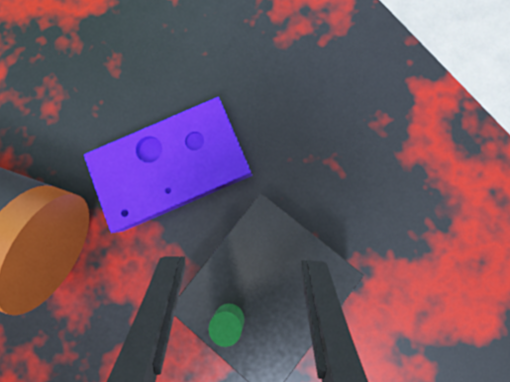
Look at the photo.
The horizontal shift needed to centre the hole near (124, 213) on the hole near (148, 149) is 0.041 m.
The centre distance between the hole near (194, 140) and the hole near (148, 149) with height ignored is 0.029 m.
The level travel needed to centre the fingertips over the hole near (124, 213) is 0.081 m.
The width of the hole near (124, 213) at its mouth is 0.005 m.
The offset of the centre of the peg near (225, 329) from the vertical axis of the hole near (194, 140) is 0.099 m.
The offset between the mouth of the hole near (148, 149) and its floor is 0.006 m.
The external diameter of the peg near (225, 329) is 0.015 m.
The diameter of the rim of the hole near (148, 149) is 0.017 m.
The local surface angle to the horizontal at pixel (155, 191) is 0 degrees.
